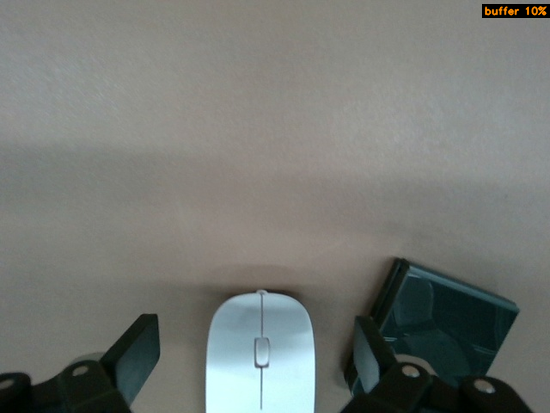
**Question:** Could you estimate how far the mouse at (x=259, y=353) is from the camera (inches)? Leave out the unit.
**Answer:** 6.6

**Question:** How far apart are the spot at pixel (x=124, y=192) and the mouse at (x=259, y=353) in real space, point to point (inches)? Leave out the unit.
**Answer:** 4.2

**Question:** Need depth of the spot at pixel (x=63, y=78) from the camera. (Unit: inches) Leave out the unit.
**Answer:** 6.3

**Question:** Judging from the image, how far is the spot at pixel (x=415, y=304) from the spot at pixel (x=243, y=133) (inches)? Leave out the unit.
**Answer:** 5.1

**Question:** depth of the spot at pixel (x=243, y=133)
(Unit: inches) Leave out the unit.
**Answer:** 6.7

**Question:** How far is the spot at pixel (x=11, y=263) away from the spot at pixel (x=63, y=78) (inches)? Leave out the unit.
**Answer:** 3.9

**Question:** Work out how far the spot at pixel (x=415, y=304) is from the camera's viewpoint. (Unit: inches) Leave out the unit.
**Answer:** 7.2

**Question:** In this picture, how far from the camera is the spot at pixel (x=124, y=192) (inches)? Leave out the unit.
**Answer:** 6.7

